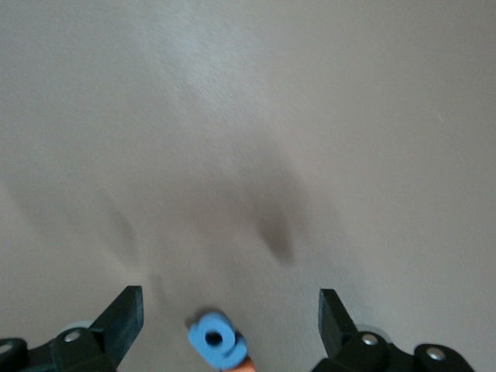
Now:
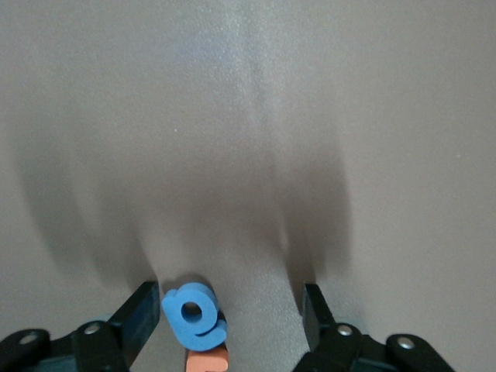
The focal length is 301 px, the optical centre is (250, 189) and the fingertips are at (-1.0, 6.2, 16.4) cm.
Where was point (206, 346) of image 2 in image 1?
[232, 362]
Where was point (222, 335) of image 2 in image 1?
[243, 349]
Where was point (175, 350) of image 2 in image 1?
out of view
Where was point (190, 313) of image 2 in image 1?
[213, 340]
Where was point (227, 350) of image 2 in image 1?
[252, 360]
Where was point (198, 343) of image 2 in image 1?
[226, 362]
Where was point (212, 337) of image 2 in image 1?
[236, 354]
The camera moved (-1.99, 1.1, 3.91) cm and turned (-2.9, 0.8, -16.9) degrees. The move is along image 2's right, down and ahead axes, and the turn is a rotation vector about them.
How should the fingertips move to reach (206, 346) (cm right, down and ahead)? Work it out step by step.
Match in image 1: (232, 362)
Lens distortion: small
With the camera's turn undone = (232, 362) rotated by (2.9, -0.8, 16.9) degrees = (182, 330)
Disparity in x = 182 - 206 = -24 px
Pixels from centre = 182 - 250 = -68 px
Depth = (focal length * move right - pixels from centre * move ahead) / disparity = (301 * (-1.99) - (-68) * 3.91) / (-24) = (-598.99 - (-265.88)) / (-24) = -333.11 / (-24) = 13.9 cm
Right of the camera = (x - centre x) * depth / focal length = (206 - 250) * 13.9 / 301 = -2.0 cm
Down from the camera = (y - centre y) * depth / focal length = (346 - 189) * 13.9 / 301 = 7.3 cm
Offset = (right, down, depth) - fingertips = (-2.0, 7.3, 13.9) - (-1.0, 6.2, 16.4) = (-1.0, 1.1, -2.5) cm
Between the fingers? maybe
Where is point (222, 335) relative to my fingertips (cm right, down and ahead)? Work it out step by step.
Match in image 1: (243, 349)
Lens distortion: small
With the camera's turn undone = (243, 349) rotated by (2.9, -0.8, 16.9) degrees = (196, 321)
Disparity in x = 196 - 222 = -26 px
Pixels from centre = 196 - 250 = -54 px
Depth = (focal length * move right - pixels from centre * move ahead) / disparity = (301 * (-1.99) - (-54) * 3.91) / (-26) = (-598.99 - (-211.14)) / (-26) = -387.85 / (-26) = 14.9 cm
Right of the camera = (x - centre x) * depth / focal length = (222 - 250) * 14.9 / 301 = -1.4 cm
Down from the camera = (y - centre y) * depth / focal length = (335 - 189) * 14.9 / 301 = 7.2 cm
Offset = (right, down, depth) - fingertips = (-1.4, 7.2, 14.9) - (-1.0, 6.2, 16.4) = (-0.4, 1.0, -1.5) cm
Between the fingers? yes
